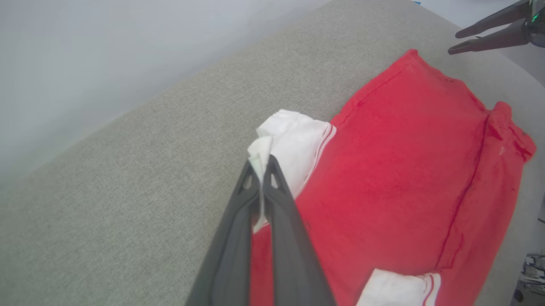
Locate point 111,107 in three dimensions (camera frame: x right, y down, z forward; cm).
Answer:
(-34.5, -8.4, 43.9)

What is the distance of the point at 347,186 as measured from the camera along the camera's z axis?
0.248 metres

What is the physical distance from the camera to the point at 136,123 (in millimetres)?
291

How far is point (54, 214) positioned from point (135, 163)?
4.04 inches

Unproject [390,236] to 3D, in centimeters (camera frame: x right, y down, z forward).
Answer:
(13.2, 10.1, 23.0)

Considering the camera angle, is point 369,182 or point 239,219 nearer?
point 239,219

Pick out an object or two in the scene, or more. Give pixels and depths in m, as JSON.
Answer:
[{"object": "pale wall", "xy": [106, 55], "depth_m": 0.368}]

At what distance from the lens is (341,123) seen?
0.290 metres

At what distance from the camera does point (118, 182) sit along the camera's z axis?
24.5cm

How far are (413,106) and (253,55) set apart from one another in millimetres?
273

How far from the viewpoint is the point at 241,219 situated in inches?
2.75

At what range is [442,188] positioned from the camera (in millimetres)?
260

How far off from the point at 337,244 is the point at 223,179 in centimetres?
14.5

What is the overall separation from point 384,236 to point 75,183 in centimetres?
36.9

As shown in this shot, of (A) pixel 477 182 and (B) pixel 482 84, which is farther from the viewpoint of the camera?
(B) pixel 482 84

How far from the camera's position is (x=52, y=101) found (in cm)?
35.5

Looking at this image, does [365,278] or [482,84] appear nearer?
[365,278]

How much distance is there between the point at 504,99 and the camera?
1.161 ft
